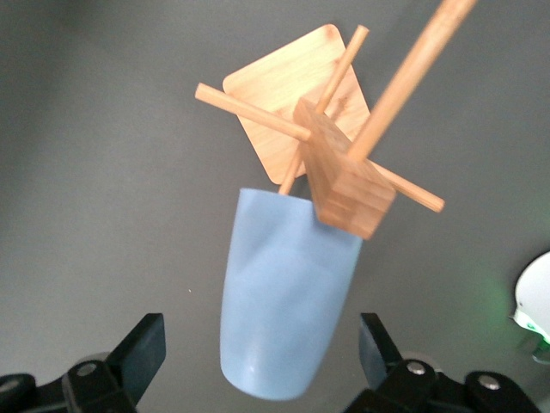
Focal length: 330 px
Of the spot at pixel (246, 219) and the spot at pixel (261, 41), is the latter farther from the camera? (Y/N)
Y

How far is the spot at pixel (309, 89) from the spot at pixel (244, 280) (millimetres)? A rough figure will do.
roughly 334mm

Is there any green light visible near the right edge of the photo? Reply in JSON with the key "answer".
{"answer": "yes"}

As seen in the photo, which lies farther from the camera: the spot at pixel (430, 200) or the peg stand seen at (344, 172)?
the spot at pixel (430, 200)

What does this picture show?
A wooden stand with round pegs and a light blue cup-shaped object are seen over a plain grey surface, with black gripper fingers at the bottom corners and part of a white object at the right edge.

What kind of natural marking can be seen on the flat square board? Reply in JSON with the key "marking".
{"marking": "wood grain"}

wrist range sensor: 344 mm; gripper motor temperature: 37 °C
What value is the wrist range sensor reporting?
The wrist range sensor reads 344 mm.

